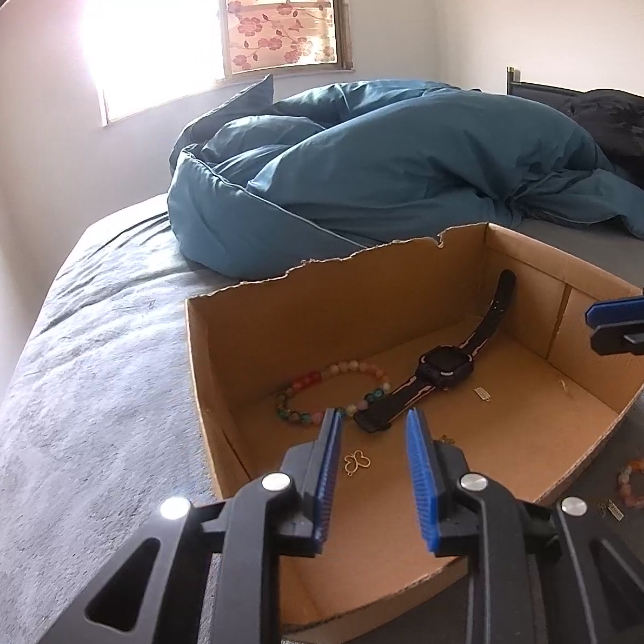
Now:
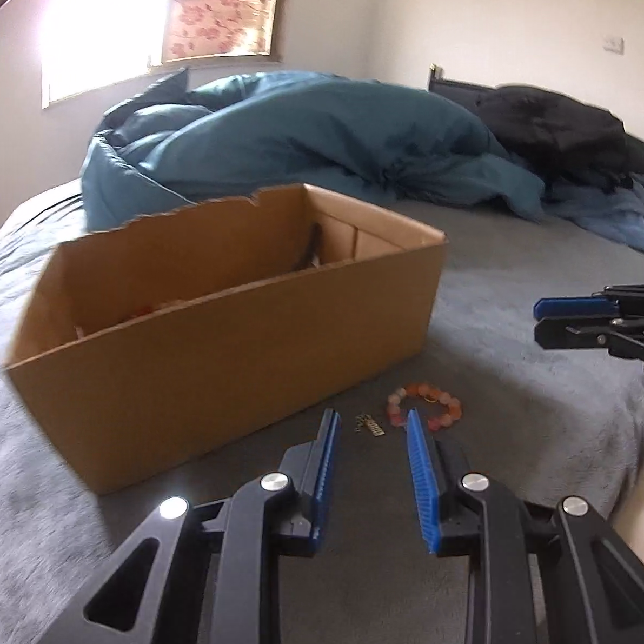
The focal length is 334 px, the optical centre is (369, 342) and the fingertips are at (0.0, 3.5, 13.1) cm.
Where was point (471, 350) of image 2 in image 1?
out of view
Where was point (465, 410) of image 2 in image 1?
out of view
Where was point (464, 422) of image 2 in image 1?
out of view
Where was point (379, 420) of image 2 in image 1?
[617, 503]
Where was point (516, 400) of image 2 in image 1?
out of view
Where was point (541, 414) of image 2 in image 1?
out of view
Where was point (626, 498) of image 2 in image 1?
out of view
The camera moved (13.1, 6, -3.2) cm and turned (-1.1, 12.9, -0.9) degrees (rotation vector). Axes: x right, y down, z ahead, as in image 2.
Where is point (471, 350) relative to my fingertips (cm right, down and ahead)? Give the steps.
Match in image 1: out of view, so can't triangulate
Depth ≈ 32.3 cm
Right of the camera ≈ 10.2 cm
Down from the camera ≈ 0.8 cm
Offset = (right, down, depth) − fingertips = (10.2, 0.8, 32.3) − (0.0, 3.5, 13.1) = (10.2, -2.7, 19.2) cm
Between the fingers? no
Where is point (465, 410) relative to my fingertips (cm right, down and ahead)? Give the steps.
Match in image 1: out of view, so can't triangulate
Depth ≈ 25.5 cm
Right of the camera ≈ 7.7 cm
Down from the camera ≈ 5.4 cm
Offset = (right, down, depth) − fingertips = (7.7, 5.4, 25.5) − (0.0, 3.5, 13.1) = (7.7, 1.9, 12.4) cm
Between the fingers? no
